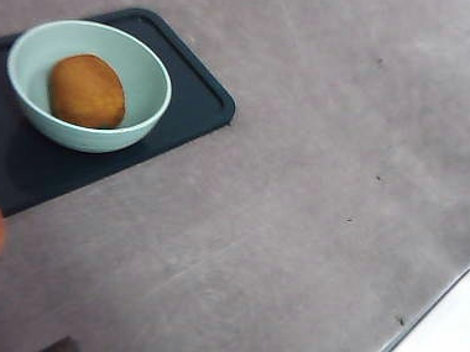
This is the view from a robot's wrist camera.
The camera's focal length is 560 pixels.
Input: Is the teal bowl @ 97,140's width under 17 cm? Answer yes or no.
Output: Yes.
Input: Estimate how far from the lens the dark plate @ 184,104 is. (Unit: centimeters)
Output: 53.5 cm.
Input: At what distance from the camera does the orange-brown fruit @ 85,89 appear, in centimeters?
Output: Maybe 44.6 cm.
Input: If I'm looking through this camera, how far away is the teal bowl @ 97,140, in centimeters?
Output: That's 44.0 cm.
